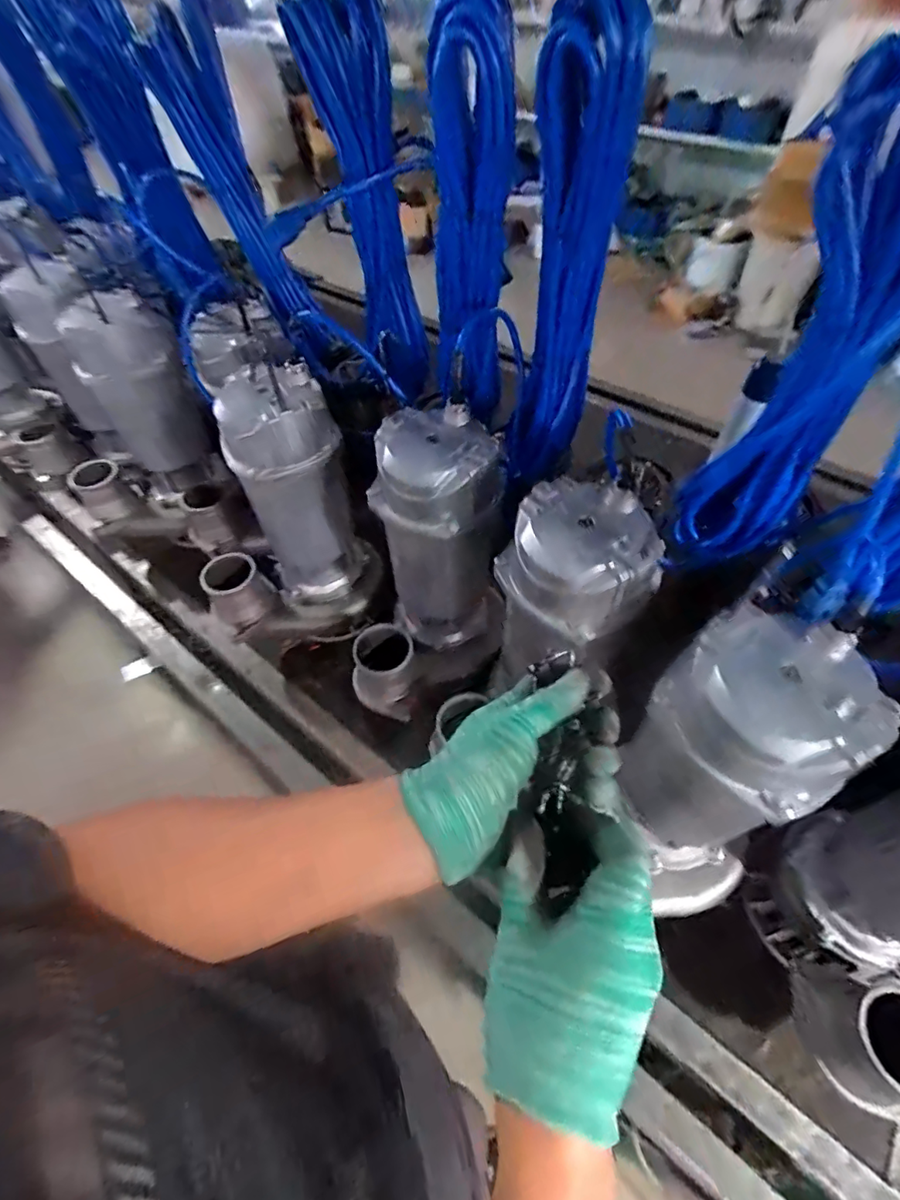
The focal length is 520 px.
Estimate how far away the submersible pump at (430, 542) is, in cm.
59.1
